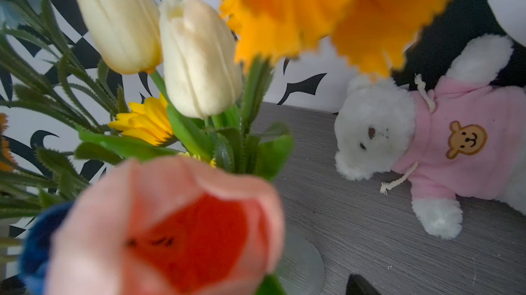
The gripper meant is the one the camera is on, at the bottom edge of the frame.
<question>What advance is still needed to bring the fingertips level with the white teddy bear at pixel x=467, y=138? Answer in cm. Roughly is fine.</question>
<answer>16 cm in the pointing direction.</answer>
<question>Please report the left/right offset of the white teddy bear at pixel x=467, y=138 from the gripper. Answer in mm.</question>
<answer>It's 217 mm to the right.</answer>
